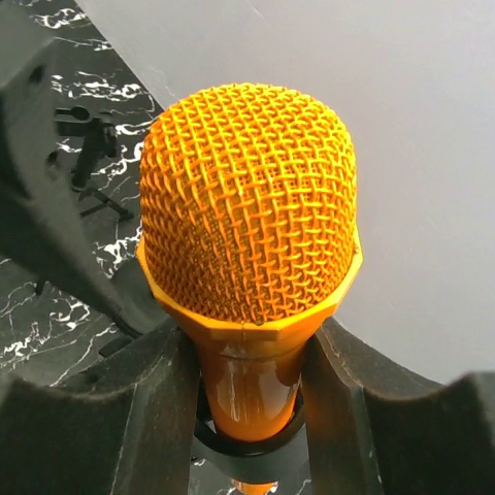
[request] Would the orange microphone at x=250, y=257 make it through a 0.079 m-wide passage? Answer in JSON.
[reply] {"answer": true}
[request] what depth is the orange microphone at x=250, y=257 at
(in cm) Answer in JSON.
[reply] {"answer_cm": 7.6}
